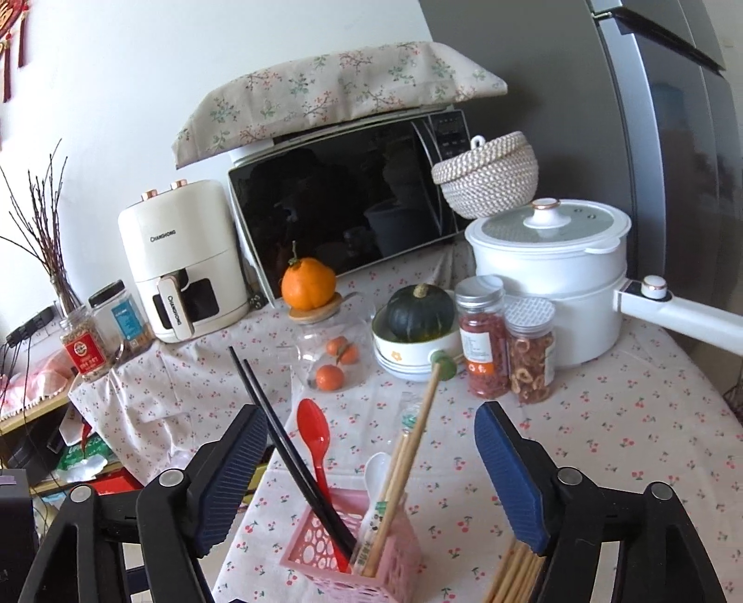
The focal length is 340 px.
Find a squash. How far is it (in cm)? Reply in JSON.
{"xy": [308, 283], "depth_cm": 47.0}
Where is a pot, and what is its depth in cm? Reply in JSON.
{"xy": [563, 252], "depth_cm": 32.7}
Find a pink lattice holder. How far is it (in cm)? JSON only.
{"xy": [308, 553], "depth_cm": 20.9}
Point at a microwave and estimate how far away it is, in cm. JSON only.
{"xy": [349, 193], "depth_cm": 57.4}
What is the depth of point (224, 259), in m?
0.617
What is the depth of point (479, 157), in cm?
42.7
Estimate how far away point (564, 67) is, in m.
0.459
